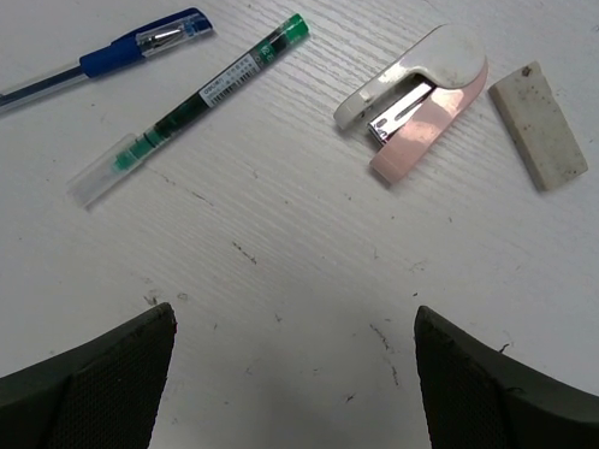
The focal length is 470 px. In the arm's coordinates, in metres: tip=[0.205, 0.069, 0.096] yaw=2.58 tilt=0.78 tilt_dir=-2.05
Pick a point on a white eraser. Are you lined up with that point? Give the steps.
White eraser: pixel (522, 96)
Where the gripper would land, going straight down: (315, 278)
Gap right in the picture ≈ 0.092 m
Gap up in the picture ≈ 0.084 m
Picture right, in the arm's axes = (cos(yaw), sin(yaw)) = (cos(2.58), sin(2.58)) = (-0.846, 0.533)
Picture up, in the arm's axes = (-sin(yaw), cos(yaw)) = (-0.533, -0.846)
Move = gap right × picture right + gap up × picture up = 0.092 × (-0.846, 0.533) + 0.084 × (-0.533, -0.846) = (-0.123, -0.022) m
New position = tip + move = (0.205, 0.069) + (-0.123, -0.022) = (0.082, 0.047) m
Length of the move = √((-0.123)² + (-0.022)²) = 0.125 m
Lined up (within 0.02 m)? 0.125 ≥ 0.02, so no
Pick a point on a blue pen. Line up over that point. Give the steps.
Blue pen: pixel (177, 28)
Where the gripper would land, going straight down: (315, 278)
Gap right in the picture ≈ -0.065 m
Gap up in the picture ≈ 0.118 m
Picture right, in the arm's axes = (cos(yaw), sin(yaw)) = (cos(2.58), sin(2.58)) = (-0.846, 0.533)
Picture up, in the arm's axes = (-sin(yaw), cos(yaw)) = (-0.533, -0.846)
Move = gap right × picture right + gap up × picture up = -0.065 × (-0.846, 0.533) + 0.118 × (-0.533, -0.846) = (-0.008, -0.134) m
New position = tip + move = (0.205, 0.069) + (-0.008, -0.134) = (0.197, -0.065) m
Length of the move = √((-0.008)² + (-0.134)²) = 0.134 m
Lined up already (within 0.02 m)? 0.134 ≥ 0.02, so no
